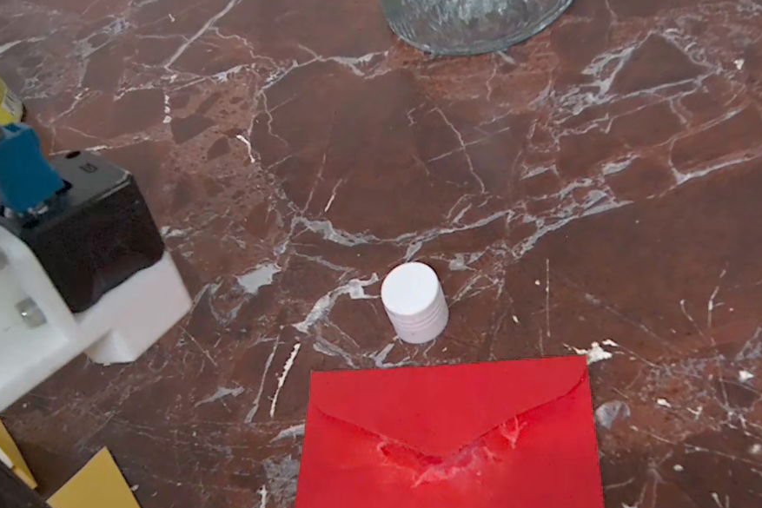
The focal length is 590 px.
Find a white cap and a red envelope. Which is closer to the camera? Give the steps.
White cap: pixel (412, 293), depth ≈ 23.1 cm
Red envelope: pixel (452, 506), depth ≈ 20.3 cm
Compare the depths: 20.3 < 23.1
Answer: red envelope
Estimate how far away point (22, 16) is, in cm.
48.6
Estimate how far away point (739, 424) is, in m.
0.20
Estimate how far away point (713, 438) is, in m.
0.20
